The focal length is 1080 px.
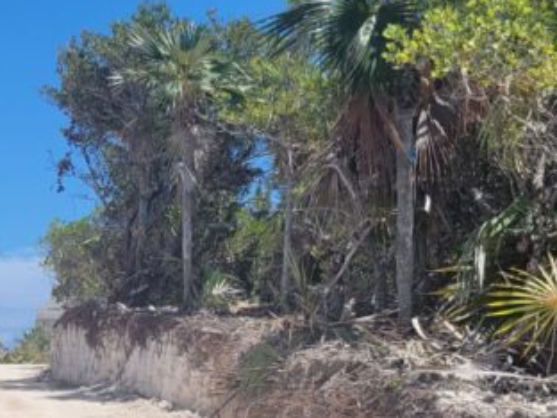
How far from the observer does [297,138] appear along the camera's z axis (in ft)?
62.6

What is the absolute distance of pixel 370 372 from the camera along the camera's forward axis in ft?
31.5

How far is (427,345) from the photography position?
10037mm

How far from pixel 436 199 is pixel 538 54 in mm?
3384

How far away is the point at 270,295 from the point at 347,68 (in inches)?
455

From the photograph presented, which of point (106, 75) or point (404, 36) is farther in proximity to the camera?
point (106, 75)

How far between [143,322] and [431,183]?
12232 millimetres

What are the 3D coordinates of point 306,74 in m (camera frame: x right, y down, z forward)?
(0.40, -2.23, 18.56)

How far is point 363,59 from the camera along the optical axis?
1291cm

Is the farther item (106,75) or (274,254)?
(106,75)

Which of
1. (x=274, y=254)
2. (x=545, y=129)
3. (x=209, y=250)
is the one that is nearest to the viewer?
(x=545, y=129)

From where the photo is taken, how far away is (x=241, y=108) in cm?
2402

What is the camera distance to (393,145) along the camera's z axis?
1341 cm

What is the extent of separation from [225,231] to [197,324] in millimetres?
7504

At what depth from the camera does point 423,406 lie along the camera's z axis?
8148mm

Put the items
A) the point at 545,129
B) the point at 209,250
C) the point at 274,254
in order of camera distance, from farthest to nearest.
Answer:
the point at 209,250 > the point at 274,254 > the point at 545,129

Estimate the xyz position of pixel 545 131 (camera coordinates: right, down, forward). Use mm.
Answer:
(2201, -644, 9905)

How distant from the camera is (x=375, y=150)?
1339 centimetres

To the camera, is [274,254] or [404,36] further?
[274,254]

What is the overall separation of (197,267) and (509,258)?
17.8m

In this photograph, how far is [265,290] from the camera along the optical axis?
967 inches

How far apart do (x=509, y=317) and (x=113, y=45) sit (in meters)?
20.4

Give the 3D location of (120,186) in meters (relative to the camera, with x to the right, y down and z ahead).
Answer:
(-4.48, -0.65, 30.59)
